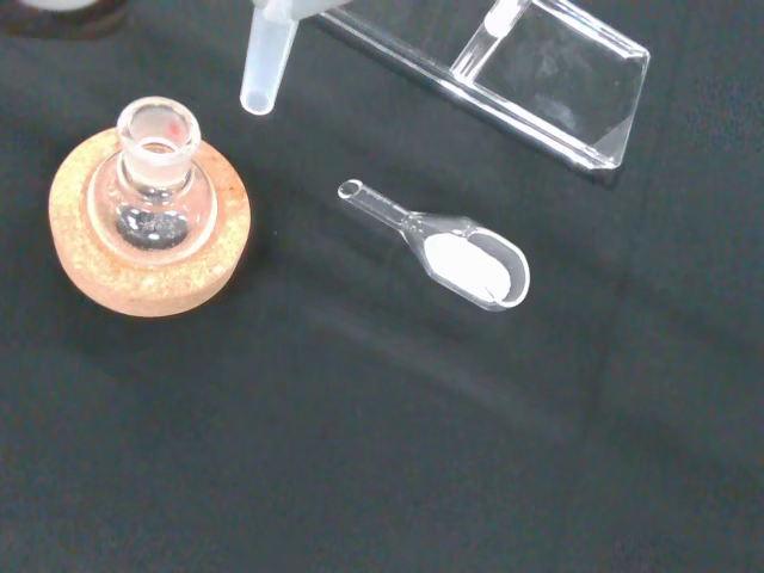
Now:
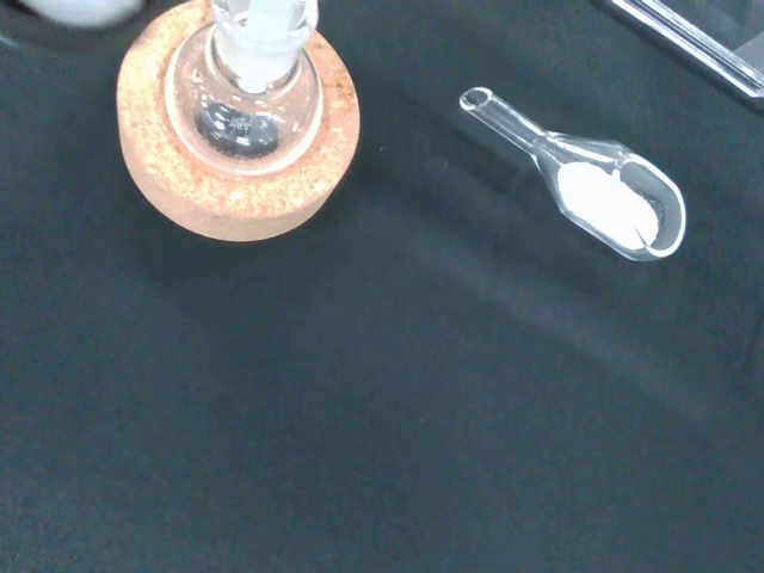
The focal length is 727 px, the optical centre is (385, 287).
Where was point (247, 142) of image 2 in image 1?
[157, 237]
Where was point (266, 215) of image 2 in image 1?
[174, 295]
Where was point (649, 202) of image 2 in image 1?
[501, 262]
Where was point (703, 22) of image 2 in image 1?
[544, 112]
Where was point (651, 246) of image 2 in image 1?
[502, 299]
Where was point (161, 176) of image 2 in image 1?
[86, 270]
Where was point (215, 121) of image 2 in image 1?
[129, 223]
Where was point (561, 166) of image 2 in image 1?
[426, 238]
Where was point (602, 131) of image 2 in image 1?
[462, 207]
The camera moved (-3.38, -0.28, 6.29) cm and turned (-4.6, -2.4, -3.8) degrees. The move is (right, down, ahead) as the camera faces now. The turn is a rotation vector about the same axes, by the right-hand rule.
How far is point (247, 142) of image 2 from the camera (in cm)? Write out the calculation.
Same point in image 1: (157, 237)
Lens distortion: small
Without the rotation = (157, 237) rotated by (4.6, 2.4, 3.8) degrees = (194, 165)
Shift in x = 194 - 247 = -53 px
Pixels from centre = 194 - 385 = -191 px
Depth = (focal length · move right - pixels from centre · move ahead) / shift = (727 · (-3.38) - (-191) · 6.29) / (-53) = (-2457.26 - (-1201.39)) / (-53) = -1255.87 / (-53) = 23.7 cm
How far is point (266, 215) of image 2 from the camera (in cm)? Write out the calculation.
Same point in image 1: (174, 295)
Lens distortion: small
Without the rotation = (174, 295) rotated by (4.6, 2.4, 3.8) degrees = (208, 224)
Shift in x = 208 - 266 = -58 px
Pixels from centre = 208 - 385 = -177 px
Depth = (focal length · move right - pixels from centre · move ahead) / shift = (727 · (-3.38) - (-177) · 6.29) / (-58) = (-2457.26 - (-1113.33)) / (-58) = -1343.93 / (-58) = 23.2 cm
